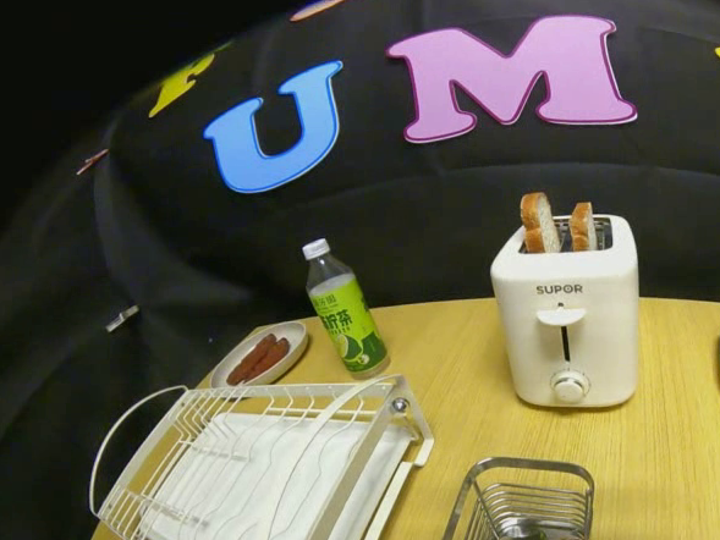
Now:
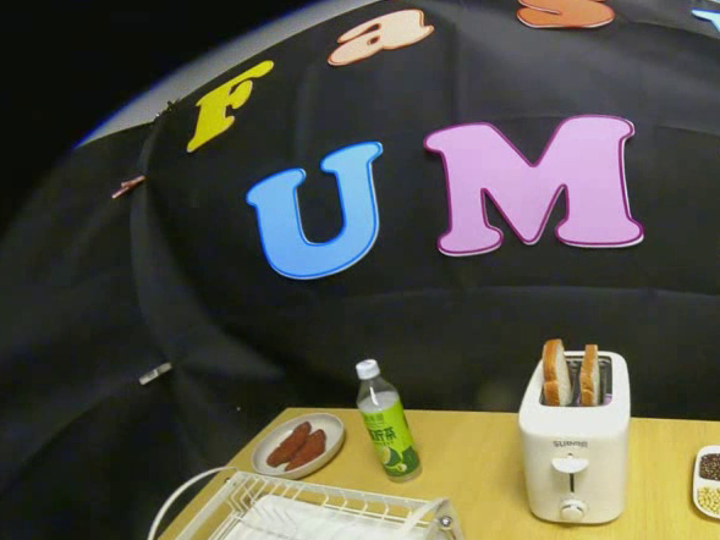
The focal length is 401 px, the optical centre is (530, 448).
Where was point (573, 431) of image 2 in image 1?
[563, 276]
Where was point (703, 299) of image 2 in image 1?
[711, 180]
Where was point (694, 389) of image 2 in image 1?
[708, 276]
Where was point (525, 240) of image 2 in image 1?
[501, 120]
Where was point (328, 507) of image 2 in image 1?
[274, 413]
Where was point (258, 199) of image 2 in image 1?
[215, 132]
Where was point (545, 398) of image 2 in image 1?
[527, 247]
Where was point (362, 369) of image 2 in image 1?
[309, 249]
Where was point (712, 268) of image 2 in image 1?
[717, 150]
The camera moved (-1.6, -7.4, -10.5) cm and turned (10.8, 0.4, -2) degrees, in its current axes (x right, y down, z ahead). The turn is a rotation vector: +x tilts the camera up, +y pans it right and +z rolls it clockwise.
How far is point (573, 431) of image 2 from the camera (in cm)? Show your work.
In image 1: (563, 276)
Lens distortion: too large to triangulate
Depth by eye ≈ 39.8 cm
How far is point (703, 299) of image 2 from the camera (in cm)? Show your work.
In image 1: (711, 180)
Lens distortion: too large to triangulate
Depth by eye ≈ 61.4 cm
